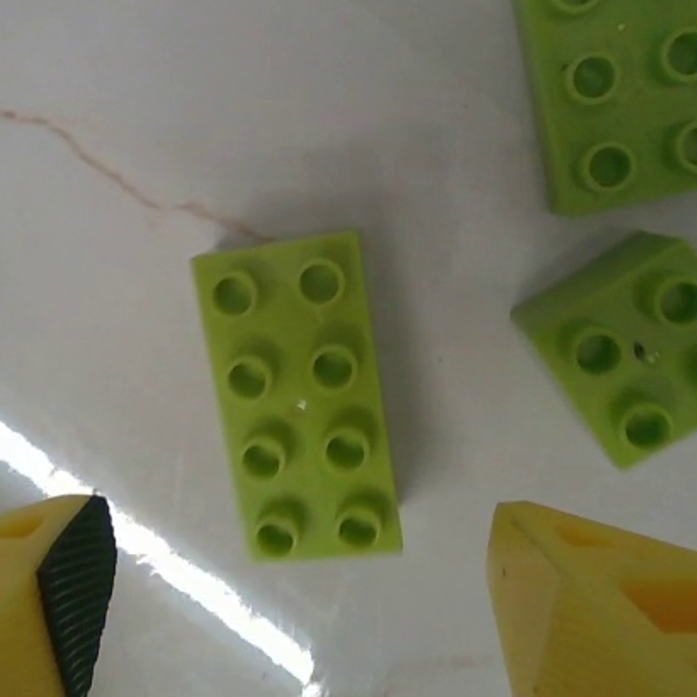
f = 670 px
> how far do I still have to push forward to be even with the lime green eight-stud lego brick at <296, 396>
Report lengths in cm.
approximately 3.7 centimeters
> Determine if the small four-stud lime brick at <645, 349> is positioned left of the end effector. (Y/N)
N
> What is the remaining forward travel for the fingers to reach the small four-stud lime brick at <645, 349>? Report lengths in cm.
approximately 3.5 centimeters
